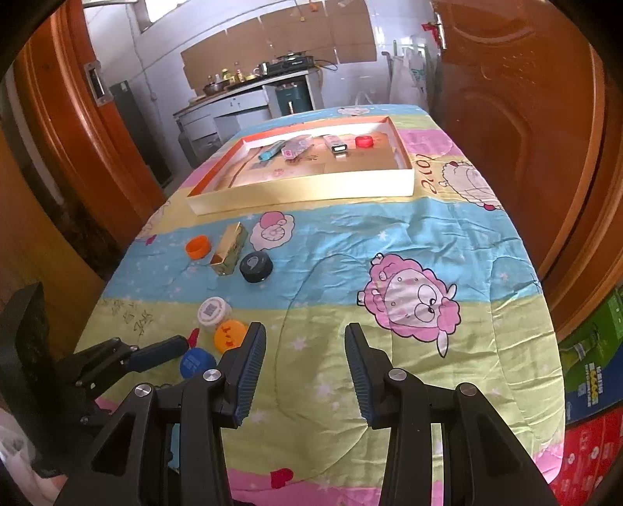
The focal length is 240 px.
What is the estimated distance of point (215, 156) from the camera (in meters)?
0.51

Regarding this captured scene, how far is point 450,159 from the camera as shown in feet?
0.94

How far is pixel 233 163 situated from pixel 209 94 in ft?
5.72

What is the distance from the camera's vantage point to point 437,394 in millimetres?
68

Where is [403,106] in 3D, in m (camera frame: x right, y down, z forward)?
(0.268, -0.445, 0.520)

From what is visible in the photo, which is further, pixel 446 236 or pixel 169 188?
pixel 169 188

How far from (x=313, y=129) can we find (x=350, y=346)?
1.397ft

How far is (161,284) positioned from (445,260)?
0.973 feet

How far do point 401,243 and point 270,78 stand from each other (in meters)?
1.70

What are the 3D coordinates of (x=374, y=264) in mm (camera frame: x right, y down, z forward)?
(56, -2, 195)

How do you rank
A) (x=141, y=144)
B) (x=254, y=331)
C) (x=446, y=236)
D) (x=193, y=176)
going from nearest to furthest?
(x=254, y=331) → (x=446, y=236) → (x=193, y=176) → (x=141, y=144)

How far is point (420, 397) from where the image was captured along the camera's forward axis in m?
0.06

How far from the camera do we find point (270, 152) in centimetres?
37.8

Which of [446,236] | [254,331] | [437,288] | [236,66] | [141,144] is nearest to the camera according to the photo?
[254,331]

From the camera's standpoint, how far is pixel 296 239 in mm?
238

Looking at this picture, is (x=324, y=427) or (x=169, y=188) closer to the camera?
(x=324, y=427)

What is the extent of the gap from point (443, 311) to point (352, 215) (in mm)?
134

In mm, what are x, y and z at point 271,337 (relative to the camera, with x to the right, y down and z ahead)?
(-27, 53, 175)

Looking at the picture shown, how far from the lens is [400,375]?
0.07m

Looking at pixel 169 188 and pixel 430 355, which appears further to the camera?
pixel 169 188

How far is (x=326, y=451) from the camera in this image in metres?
0.11

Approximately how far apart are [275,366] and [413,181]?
0.734ft

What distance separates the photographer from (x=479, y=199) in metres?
0.22
